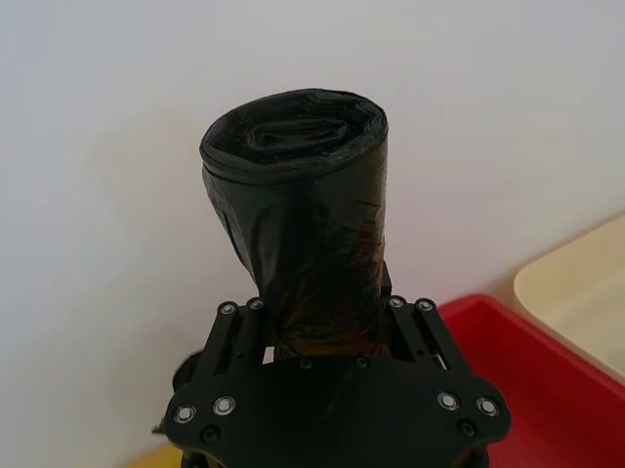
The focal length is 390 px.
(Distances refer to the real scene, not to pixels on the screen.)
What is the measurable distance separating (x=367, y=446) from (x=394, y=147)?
0.656ft

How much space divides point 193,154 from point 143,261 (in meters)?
0.06

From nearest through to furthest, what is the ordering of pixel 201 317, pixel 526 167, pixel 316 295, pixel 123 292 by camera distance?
pixel 316 295, pixel 123 292, pixel 201 317, pixel 526 167

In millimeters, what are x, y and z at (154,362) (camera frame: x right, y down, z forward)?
(-90, 73, 219)

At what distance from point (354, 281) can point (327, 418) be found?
41mm

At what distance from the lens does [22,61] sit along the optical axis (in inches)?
5.69

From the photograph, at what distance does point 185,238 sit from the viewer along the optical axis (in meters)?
0.20

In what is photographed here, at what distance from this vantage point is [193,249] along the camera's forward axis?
0.680ft

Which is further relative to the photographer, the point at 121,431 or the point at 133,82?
the point at 121,431

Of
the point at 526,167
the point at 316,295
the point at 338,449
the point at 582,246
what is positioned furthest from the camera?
the point at 582,246

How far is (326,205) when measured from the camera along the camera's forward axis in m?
0.10

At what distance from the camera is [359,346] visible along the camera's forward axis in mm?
142

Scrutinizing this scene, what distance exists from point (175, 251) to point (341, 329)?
0.11 meters

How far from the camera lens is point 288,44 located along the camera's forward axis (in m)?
0.20

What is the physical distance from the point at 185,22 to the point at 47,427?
22.7 cm

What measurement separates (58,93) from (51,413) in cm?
16.8

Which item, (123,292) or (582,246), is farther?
(582,246)

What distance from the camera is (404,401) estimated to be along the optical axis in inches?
4.09

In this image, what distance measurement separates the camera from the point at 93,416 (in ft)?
0.73

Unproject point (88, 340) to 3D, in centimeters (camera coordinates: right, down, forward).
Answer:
(-11.4, 5.4, 19.4)

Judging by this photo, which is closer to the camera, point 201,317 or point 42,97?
point 42,97

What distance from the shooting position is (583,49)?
32.6 cm

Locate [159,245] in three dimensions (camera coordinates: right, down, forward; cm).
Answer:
(-7.8, 0.5, 19.7)
